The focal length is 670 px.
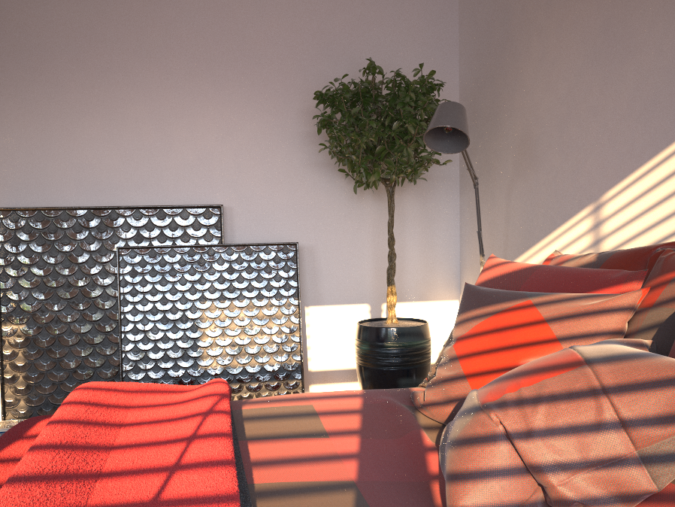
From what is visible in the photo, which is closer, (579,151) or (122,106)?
(579,151)

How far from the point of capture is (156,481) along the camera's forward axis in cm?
132

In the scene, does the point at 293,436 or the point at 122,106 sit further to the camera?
the point at 122,106

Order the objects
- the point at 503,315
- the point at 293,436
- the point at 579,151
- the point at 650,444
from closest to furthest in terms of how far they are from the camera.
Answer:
the point at 650,444 < the point at 293,436 < the point at 503,315 < the point at 579,151

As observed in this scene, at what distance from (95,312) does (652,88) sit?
297 centimetres

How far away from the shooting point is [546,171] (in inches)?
126

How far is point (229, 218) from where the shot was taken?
157 inches

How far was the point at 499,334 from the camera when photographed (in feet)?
6.49

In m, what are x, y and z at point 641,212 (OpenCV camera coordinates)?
(1.14, -0.15, 2.52)

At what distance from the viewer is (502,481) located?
125 centimetres

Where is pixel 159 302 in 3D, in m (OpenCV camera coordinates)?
(-1.00, 0.28, 3.72)

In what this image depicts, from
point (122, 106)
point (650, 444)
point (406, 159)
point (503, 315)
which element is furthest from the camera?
point (122, 106)

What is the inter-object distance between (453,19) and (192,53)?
1627mm

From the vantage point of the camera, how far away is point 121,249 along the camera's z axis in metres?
3.71

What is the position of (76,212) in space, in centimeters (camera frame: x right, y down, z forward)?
(-147, -23, 373)

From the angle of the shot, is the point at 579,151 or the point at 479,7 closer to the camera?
the point at 579,151

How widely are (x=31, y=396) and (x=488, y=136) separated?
9.69ft

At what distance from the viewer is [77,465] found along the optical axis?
1363 mm

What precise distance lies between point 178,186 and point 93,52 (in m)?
0.88

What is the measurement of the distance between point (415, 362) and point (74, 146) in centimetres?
228

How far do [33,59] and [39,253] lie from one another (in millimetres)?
1078

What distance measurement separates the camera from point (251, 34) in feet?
13.1

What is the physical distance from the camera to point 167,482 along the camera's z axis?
1.30 meters
